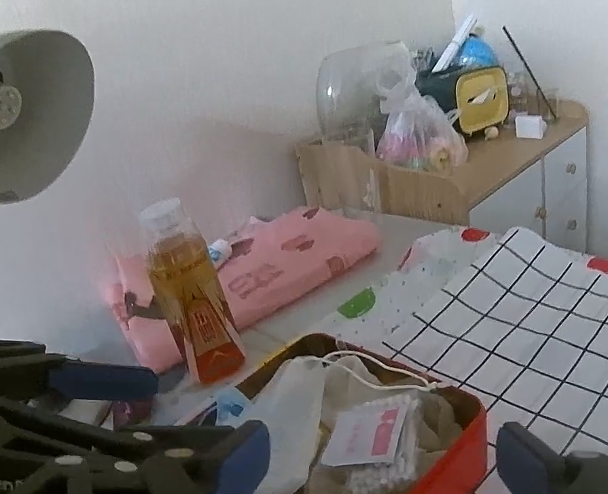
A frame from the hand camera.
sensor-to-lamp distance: 14.4in.
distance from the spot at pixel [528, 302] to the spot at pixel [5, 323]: 27.5in.
